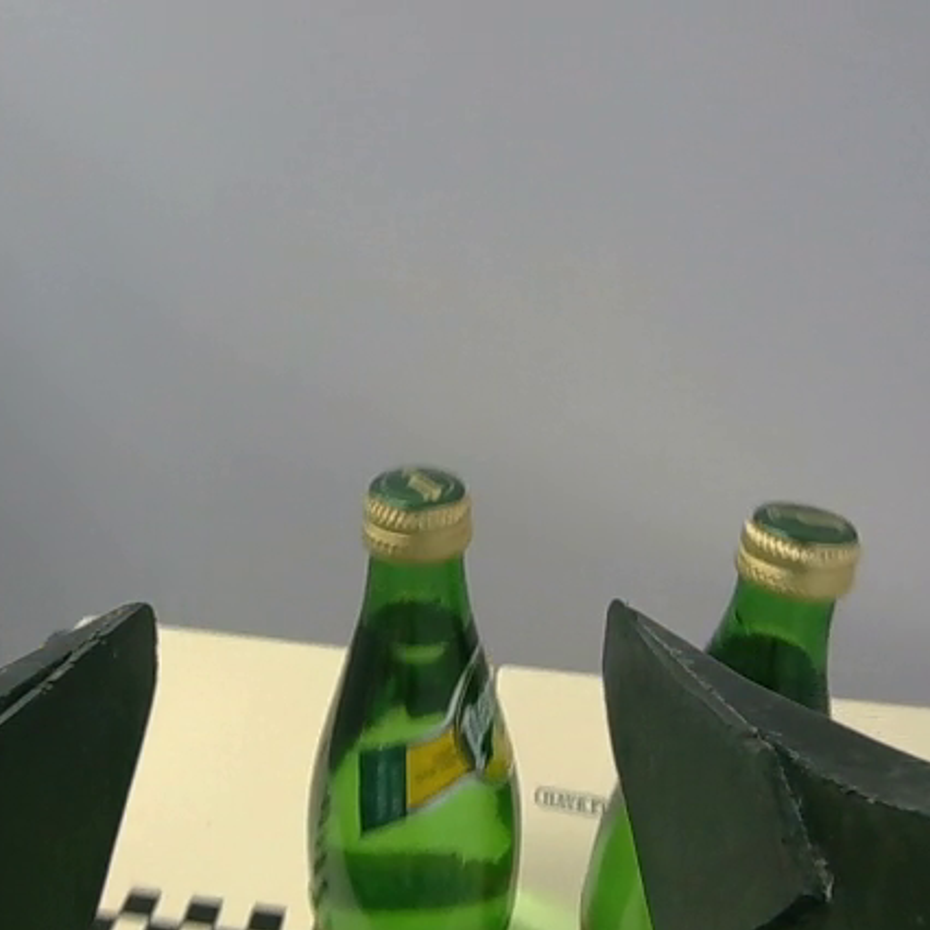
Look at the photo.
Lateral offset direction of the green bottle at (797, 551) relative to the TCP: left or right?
right
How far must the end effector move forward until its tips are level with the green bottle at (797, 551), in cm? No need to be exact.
~5 centimeters
